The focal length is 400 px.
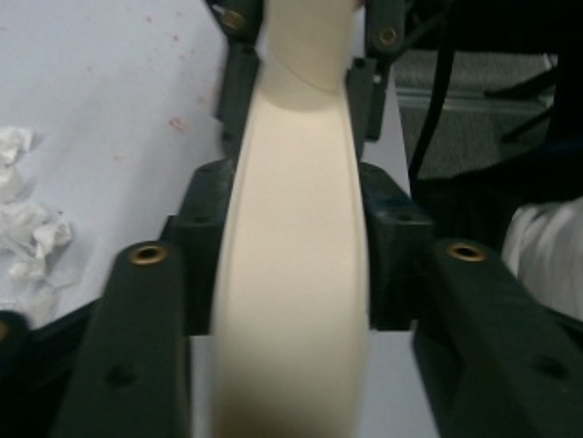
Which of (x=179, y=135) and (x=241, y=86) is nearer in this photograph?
(x=241, y=86)

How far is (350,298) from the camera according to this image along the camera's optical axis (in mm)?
71

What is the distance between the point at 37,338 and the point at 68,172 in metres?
0.208

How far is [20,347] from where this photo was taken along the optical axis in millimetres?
56

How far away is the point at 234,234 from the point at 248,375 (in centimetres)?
2.6

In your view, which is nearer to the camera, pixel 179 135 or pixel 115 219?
pixel 115 219

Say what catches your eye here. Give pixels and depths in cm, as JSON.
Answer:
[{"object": "cream brush", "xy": [290, 265], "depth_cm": 7.3}]

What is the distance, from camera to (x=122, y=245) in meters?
0.212

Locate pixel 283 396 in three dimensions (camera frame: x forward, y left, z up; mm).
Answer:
(67, 1, -30)

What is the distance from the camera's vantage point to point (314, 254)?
75 millimetres

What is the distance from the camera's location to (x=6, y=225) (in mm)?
216

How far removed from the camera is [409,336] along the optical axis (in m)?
0.193

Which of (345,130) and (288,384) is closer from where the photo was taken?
(288,384)

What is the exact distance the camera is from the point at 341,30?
11.0 centimetres

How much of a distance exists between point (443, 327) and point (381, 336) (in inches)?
4.99

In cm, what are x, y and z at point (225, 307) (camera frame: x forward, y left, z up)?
(6.9, 1.2, -1.6)

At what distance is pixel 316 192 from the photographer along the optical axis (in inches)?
3.30

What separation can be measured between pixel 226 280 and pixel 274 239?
1.2 cm
